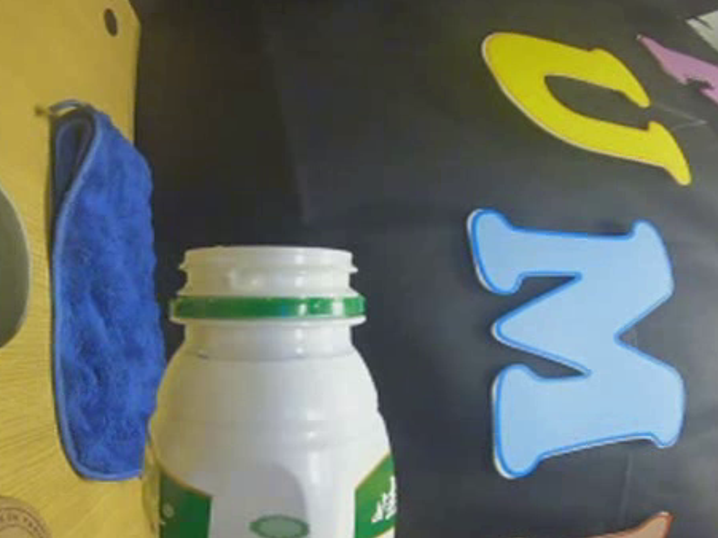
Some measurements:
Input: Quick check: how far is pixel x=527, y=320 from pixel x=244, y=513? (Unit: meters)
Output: Approx. 0.513 m
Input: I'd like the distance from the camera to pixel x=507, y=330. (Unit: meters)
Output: Approx. 0.534 m
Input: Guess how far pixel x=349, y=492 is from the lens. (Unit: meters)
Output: Approx. 0.088 m
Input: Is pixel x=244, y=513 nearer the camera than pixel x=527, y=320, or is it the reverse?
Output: Pixel x=244, y=513
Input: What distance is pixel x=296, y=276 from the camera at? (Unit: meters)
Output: Approx. 0.097 m
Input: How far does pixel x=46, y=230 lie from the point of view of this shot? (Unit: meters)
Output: Approx. 0.240 m
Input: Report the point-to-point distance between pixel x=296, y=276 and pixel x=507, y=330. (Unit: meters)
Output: Approx. 0.479 m
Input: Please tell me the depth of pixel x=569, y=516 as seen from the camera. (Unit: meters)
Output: Approx. 0.522 m
